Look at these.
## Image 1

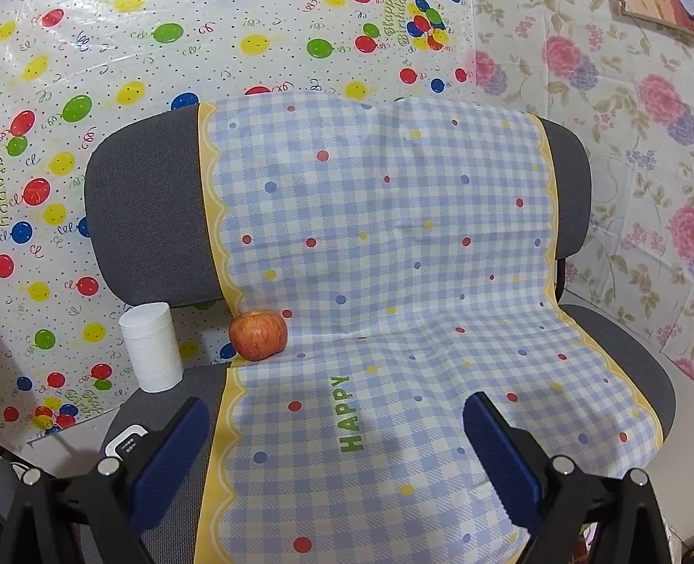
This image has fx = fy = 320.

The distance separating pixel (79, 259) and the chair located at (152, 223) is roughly 20 centimetres.
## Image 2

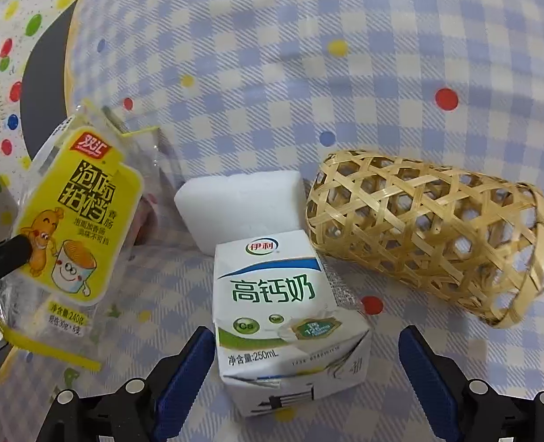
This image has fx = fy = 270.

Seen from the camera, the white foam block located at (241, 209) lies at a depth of 20 centimetres.
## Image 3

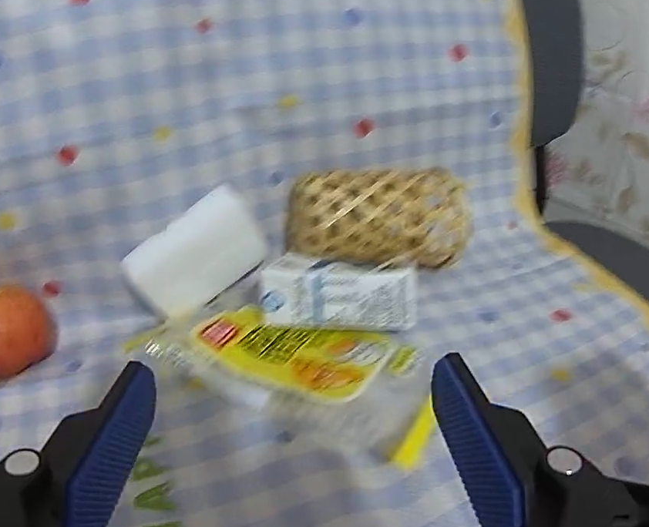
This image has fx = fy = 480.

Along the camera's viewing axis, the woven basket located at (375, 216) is 37 centimetres out.
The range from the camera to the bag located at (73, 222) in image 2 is 15 centimetres.
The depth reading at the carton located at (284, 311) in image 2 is 12 centimetres.
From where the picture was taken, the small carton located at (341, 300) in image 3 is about 32 centimetres away.
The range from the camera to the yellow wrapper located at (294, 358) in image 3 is 30 centimetres.
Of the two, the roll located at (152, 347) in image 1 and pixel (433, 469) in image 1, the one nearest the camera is pixel (433, 469) in image 1.
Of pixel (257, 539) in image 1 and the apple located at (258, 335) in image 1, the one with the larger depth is the apple located at (258, 335) in image 1.
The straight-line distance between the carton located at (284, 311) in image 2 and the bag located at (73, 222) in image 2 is 15 centimetres.
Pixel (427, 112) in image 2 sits 14 centimetres from the camera.
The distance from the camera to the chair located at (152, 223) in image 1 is 35 centimetres.
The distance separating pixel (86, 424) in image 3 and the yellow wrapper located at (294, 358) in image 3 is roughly 22 centimetres.
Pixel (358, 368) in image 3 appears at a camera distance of 29 centimetres.
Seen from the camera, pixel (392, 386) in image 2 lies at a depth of 11 centimetres.
